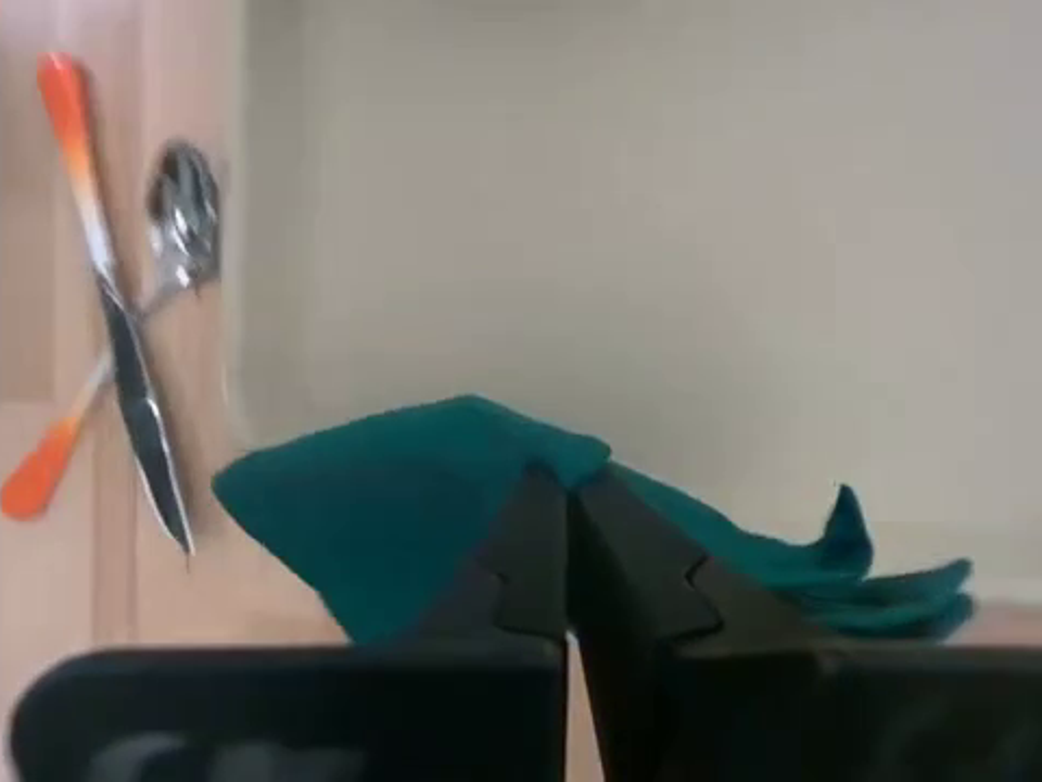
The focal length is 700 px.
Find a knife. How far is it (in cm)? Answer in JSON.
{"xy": [61, 72], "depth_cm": 31.4}
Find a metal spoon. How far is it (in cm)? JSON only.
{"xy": [181, 196], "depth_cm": 29.0}
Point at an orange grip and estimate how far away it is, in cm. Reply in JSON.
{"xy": [27, 489], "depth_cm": 33.0}
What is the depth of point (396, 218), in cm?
28.6
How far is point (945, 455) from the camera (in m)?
0.25
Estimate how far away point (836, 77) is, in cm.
24.9
